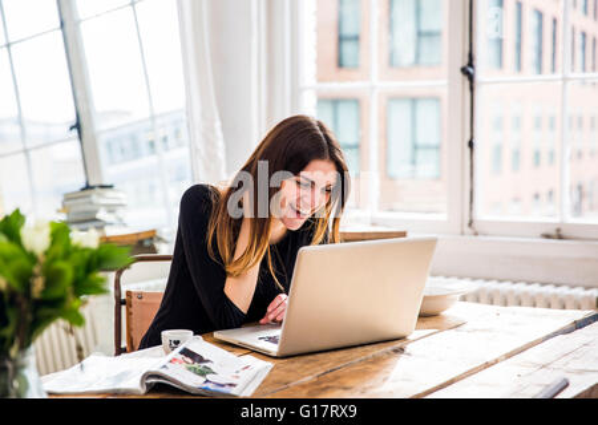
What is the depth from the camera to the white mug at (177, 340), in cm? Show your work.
Opposite edges: (163, 351), (192, 331)
Physical span across the line of sight: about 7.0 cm
Apparent span = sqrt((192 - 163)^2 + (351 - 331)^2) = 35 px
Focal length: about 700 px
Depth = focal length * physical span / apparent span = 700 * 7.0 / 35 = 140.0 cm
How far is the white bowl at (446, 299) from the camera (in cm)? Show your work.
Opposite edges: (424, 291), (468, 291)
Physical span across the line of sight: about 11.1 cm
Apparent span = 468 - 424 = 44 px
Depth = focal length * physical span / apparent span = 700 * 11.1 / 44 = 176.6 cm
